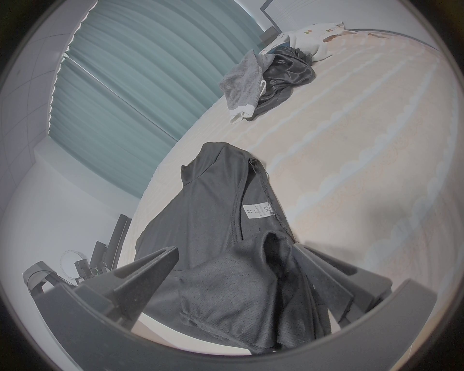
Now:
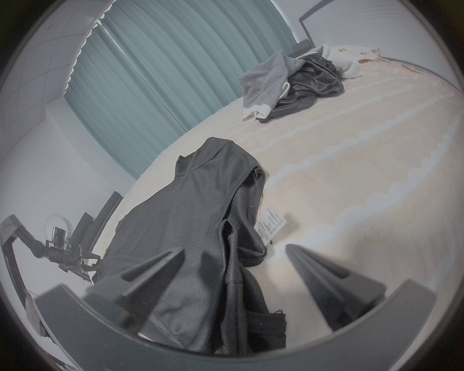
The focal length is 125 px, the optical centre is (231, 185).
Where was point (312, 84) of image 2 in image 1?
[285, 76]
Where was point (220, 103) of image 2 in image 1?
[203, 105]
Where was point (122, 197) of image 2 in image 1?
[130, 218]
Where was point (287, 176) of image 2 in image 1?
[279, 163]
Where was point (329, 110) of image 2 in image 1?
[305, 98]
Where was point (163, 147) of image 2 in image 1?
[158, 161]
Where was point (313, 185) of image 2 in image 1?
[299, 166]
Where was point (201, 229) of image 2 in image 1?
[223, 219]
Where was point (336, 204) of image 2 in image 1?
[318, 175]
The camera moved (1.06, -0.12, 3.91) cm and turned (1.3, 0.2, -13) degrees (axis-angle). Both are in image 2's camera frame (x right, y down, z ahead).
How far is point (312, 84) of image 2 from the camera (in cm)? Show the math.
Match in image 1: (285, 76)
Lens distortion: too large to triangulate
Depth ≈ 21.0 cm
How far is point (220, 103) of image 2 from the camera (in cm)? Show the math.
Match in image 1: (203, 105)
Lens distortion: too large to triangulate
Depth ≈ 132.3 cm
